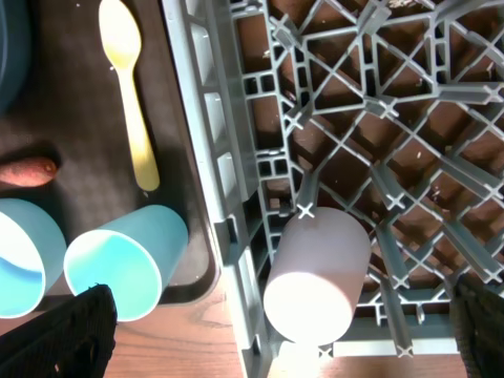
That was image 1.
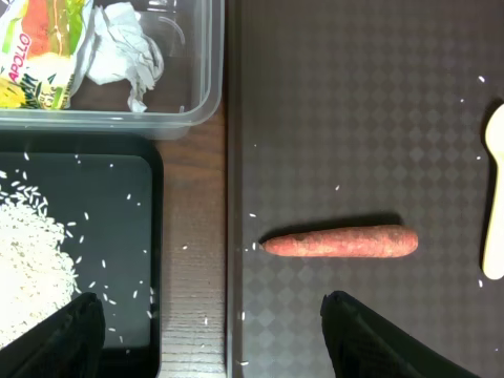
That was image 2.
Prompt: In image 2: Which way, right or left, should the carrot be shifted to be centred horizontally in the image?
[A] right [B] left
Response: [B]

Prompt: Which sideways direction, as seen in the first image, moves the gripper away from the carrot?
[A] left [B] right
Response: [B]

